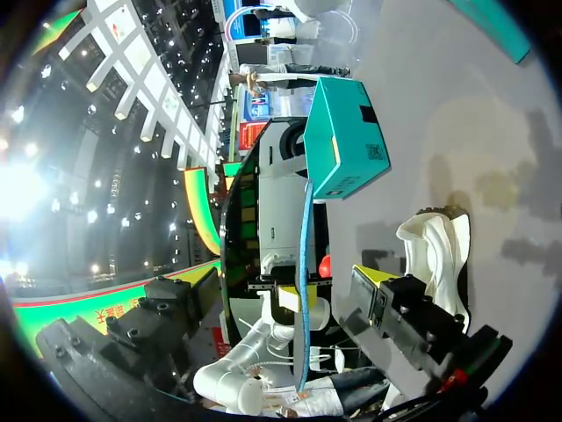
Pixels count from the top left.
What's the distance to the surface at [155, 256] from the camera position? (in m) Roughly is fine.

5.0

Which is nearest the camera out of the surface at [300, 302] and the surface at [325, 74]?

surface at [300, 302]

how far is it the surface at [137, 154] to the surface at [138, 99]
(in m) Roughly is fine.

1.9

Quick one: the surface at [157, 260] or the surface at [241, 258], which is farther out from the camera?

surface at [157, 260]

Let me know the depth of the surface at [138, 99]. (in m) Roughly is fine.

4.0

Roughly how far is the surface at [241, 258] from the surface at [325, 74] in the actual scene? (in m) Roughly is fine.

2.9

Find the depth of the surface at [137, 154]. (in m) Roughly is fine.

4.5

